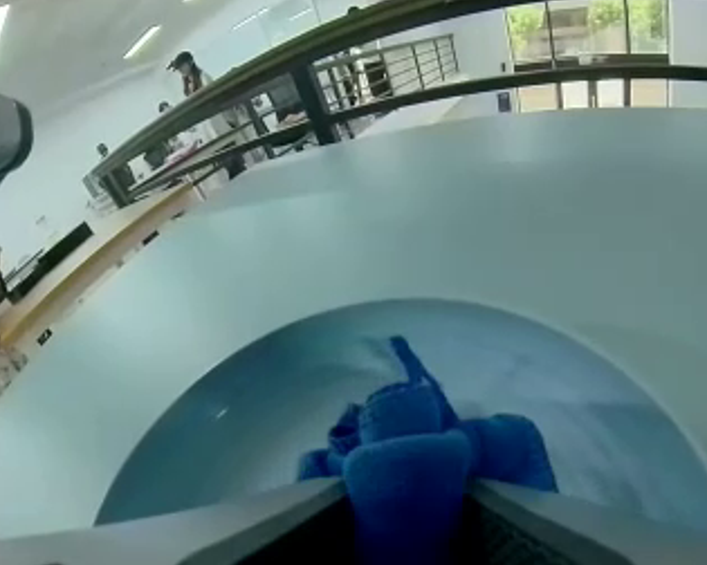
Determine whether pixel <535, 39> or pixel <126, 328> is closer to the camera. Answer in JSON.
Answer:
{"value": "pixel <126, 328>"}
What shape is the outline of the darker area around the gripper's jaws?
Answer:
Curved, like an arch
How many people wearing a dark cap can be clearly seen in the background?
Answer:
One person in a dark cap can be clearly seen.
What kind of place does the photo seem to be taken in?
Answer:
It is a bright indoor room with white walls, railings and large windows.
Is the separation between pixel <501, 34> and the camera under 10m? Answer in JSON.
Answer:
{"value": true}
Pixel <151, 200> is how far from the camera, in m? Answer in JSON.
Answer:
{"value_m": 1.26}
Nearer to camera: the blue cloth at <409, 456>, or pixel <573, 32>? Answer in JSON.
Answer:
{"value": "blue cloth at <409, 456>"}
